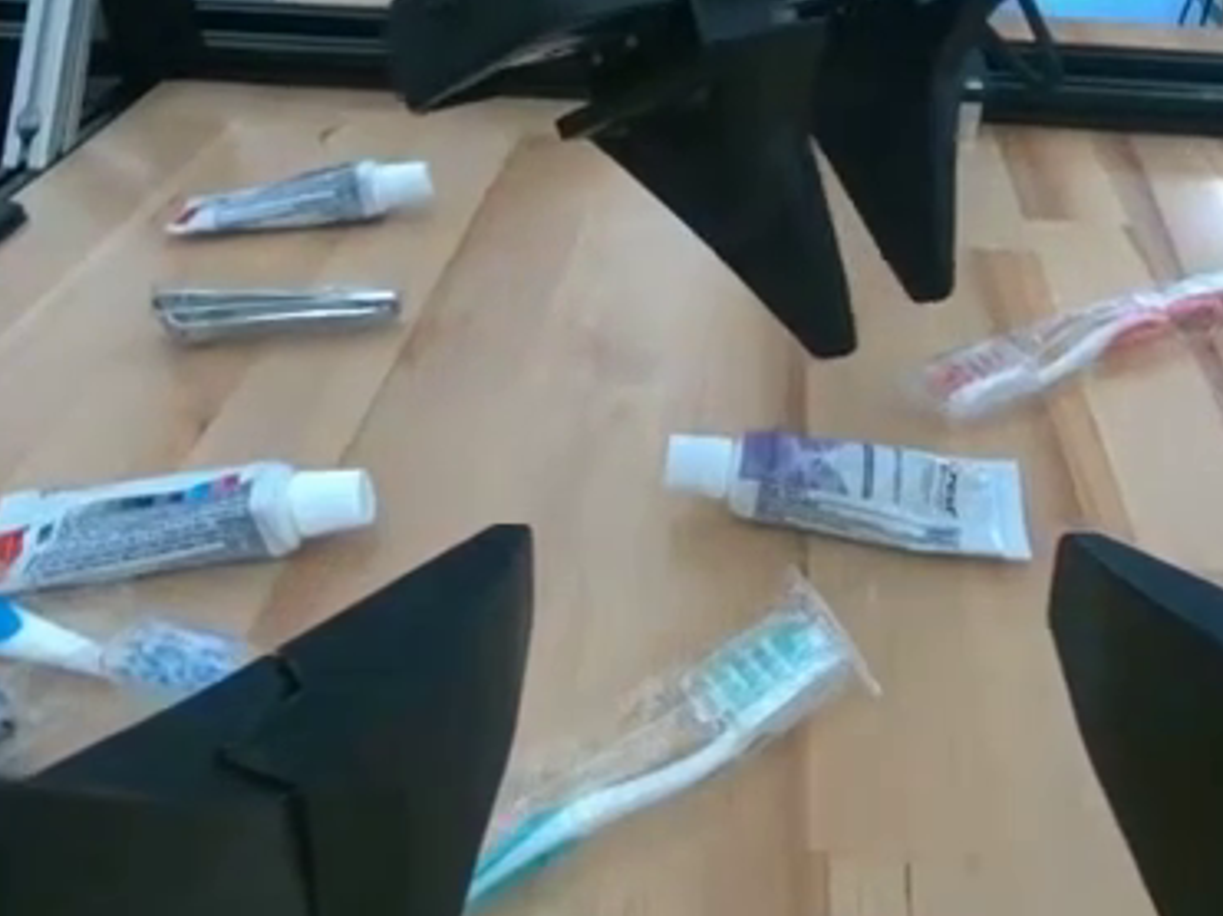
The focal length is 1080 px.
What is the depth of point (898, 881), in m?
0.218
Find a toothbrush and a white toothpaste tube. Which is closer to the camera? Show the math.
Toothbrush: pixel (776, 670), depth: about 24.2 cm
White toothpaste tube: pixel (865, 492), depth: about 29.1 cm
Compare the depths: 24.2 < 29.1
Closer: toothbrush
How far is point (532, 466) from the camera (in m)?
0.318
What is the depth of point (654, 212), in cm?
45.2
